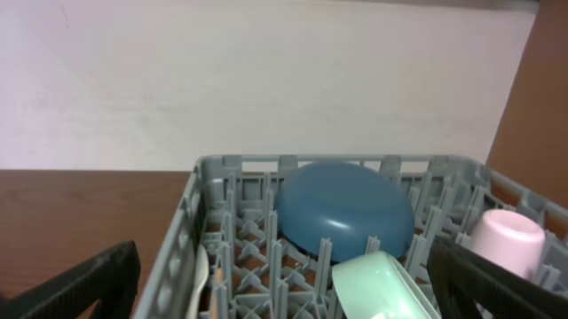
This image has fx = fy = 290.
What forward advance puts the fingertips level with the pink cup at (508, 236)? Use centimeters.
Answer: 18.6 cm
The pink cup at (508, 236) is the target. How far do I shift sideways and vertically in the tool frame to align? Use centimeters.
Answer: 25.4 cm right, 14.2 cm down
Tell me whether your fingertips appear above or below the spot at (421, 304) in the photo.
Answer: Above
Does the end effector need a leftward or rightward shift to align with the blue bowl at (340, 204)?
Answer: Right
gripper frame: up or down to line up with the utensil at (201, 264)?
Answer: Down
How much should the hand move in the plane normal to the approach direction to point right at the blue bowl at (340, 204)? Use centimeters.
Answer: 7.5 cm right, 13.9 cm down
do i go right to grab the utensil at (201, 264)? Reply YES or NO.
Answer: NO
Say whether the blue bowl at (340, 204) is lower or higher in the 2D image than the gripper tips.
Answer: Higher
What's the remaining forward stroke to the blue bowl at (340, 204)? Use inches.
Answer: 9.6 in
